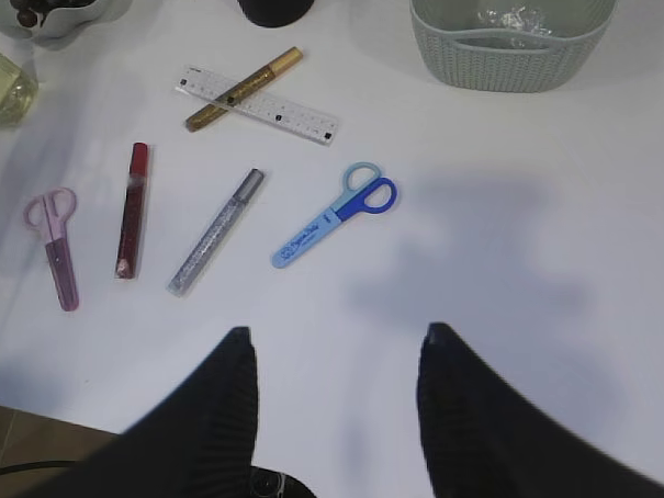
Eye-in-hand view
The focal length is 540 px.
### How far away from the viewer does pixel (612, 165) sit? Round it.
Approximately 43 centimeters.

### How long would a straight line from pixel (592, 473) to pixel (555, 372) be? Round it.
Approximately 36 centimeters.

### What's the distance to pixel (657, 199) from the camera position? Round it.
Approximately 42 centimeters.

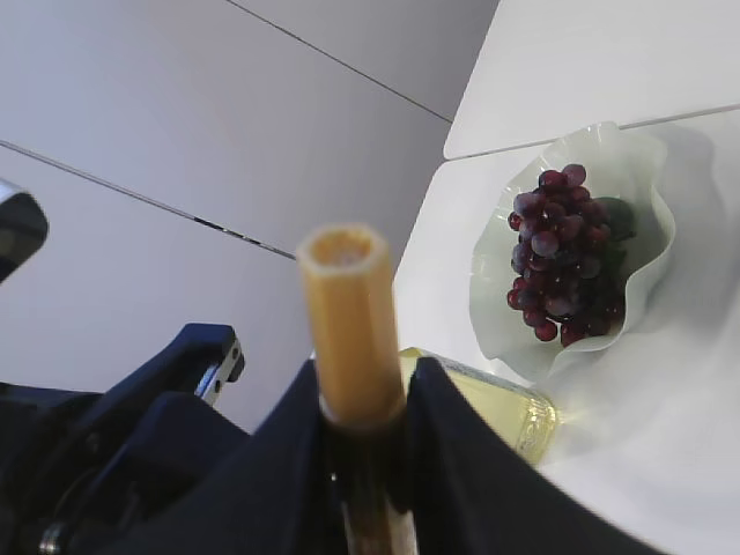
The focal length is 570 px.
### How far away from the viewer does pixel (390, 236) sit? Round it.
Approximately 124 centimeters.

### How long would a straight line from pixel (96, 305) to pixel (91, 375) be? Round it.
Approximately 13 centimeters.

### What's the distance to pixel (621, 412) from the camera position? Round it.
Approximately 42 centimeters.

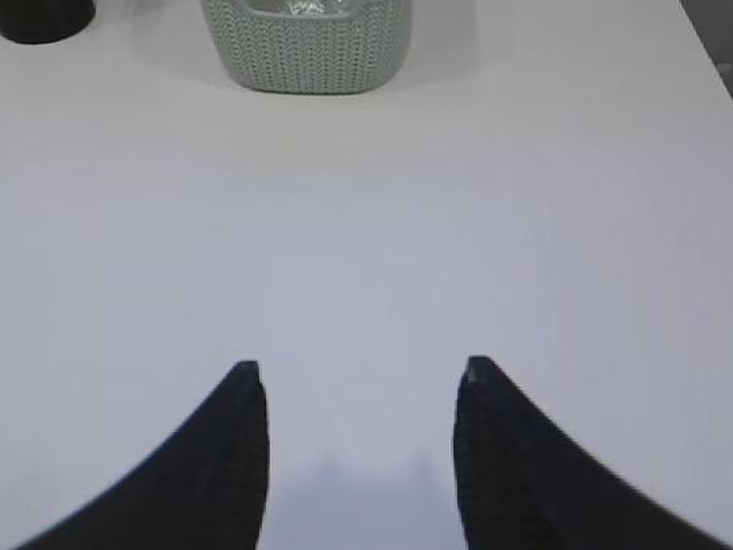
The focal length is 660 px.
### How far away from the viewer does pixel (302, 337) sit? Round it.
Approximately 38 centimeters.

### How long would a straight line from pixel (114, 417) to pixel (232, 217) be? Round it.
Approximately 14 centimeters.

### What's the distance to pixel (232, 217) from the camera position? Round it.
Approximately 43 centimeters.

